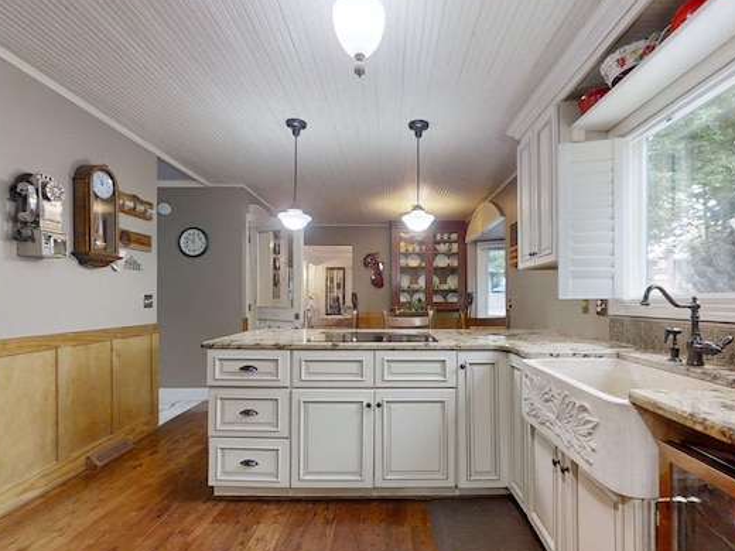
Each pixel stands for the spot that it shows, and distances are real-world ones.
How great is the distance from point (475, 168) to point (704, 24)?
2738 millimetres

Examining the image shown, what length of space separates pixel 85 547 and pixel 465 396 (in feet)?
6.41

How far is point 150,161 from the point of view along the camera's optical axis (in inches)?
148

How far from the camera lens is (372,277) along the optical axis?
22.6ft

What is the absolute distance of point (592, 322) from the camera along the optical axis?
247 cm

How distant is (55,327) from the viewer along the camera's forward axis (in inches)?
108

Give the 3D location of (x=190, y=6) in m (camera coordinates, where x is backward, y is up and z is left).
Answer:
(-1.89, 1.16, 0.76)

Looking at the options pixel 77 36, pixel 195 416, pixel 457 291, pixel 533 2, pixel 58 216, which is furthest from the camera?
pixel 457 291

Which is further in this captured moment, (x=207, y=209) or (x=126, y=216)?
(x=207, y=209)

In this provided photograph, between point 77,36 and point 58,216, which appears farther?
point 58,216

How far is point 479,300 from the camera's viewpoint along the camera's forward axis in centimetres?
655

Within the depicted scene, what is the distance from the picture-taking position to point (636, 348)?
6.51ft

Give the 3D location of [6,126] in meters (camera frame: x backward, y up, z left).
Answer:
(-2.42, 0.80, 1.95)

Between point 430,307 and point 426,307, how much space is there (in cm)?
15

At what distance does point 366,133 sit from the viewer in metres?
3.24

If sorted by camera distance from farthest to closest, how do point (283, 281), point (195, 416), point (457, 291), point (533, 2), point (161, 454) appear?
point (457, 291)
point (283, 281)
point (195, 416)
point (161, 454)
point (533, 2)

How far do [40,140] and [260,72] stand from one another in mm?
1410

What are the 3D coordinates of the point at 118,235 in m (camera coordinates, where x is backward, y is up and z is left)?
(-3.20, 0.29, 1.82)

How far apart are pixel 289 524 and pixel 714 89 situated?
8.96ft

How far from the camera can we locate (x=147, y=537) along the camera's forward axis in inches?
80.8

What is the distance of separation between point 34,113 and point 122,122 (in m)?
0.66

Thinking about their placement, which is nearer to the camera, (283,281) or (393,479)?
(393,479)

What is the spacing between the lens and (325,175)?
4392mm
